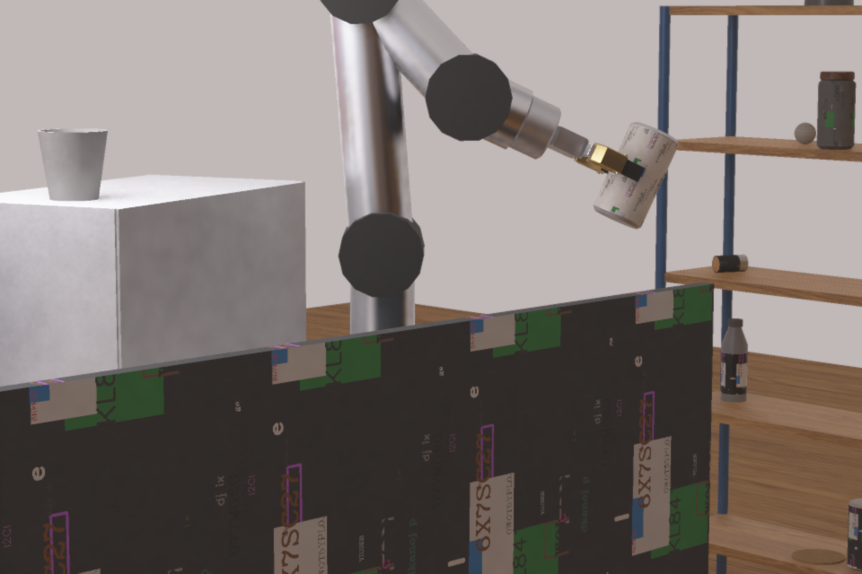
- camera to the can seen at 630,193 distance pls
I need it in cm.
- 251 cm
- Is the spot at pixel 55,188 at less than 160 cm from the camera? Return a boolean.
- false
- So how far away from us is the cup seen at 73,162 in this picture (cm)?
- 236 cm
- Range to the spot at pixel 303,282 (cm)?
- 267 cm
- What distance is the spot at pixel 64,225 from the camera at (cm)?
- 232 cm
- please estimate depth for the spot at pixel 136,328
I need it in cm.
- 233 cm
